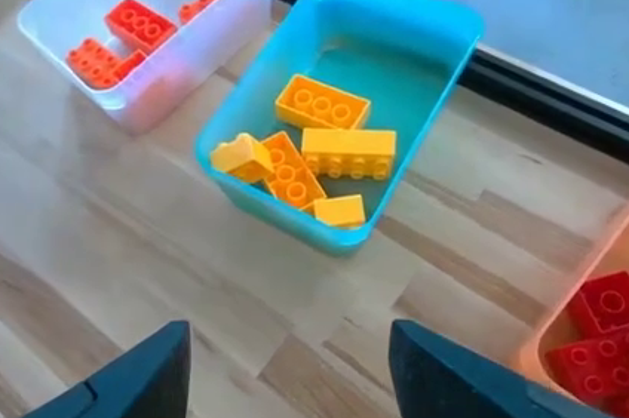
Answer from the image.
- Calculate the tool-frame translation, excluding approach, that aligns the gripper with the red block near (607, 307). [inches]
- 8.0 in right, then 2.9 in down
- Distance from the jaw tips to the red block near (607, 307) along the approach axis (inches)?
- 6.4 in
